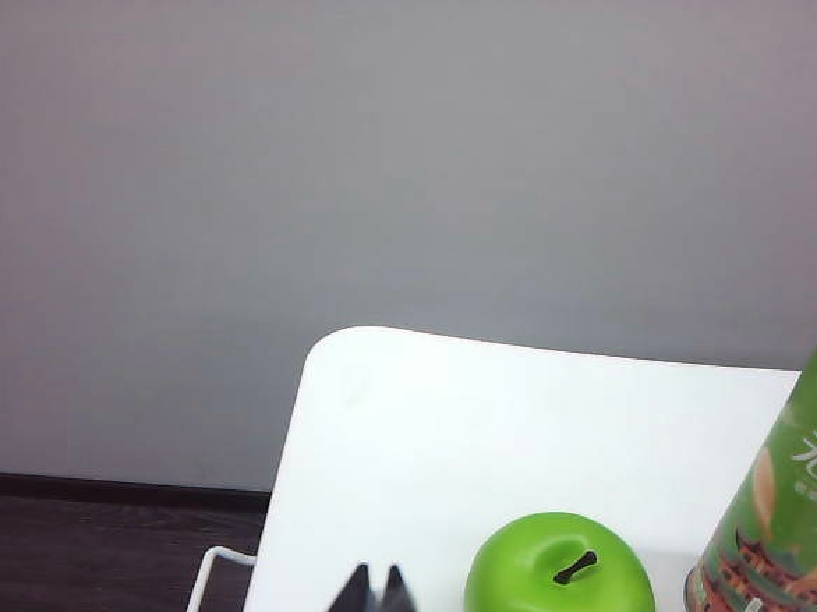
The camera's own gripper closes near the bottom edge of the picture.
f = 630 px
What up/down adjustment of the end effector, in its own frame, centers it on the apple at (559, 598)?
5.2 in down.
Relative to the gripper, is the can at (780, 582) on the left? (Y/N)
N
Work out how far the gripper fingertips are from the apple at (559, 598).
About 7.1 in.
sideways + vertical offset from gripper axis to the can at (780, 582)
5.9 in right, then 5.4 in down.
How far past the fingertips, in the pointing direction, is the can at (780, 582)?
4.6 in forward.
